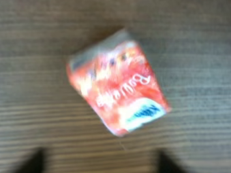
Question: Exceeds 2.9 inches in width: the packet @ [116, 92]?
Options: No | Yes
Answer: No

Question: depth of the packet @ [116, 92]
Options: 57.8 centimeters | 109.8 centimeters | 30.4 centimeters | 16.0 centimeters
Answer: 16.0 centimeters

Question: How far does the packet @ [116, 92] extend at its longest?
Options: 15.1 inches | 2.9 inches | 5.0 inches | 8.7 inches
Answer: 2.9 inches

